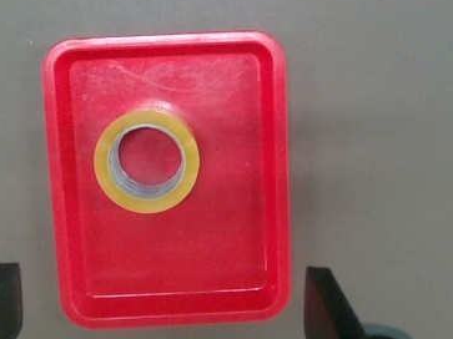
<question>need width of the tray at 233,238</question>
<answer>I'd say 267 mm.</answer>
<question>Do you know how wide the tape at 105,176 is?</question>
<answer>112 mm</answer>
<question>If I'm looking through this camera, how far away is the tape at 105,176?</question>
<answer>Looks like 515 mm.</answer>
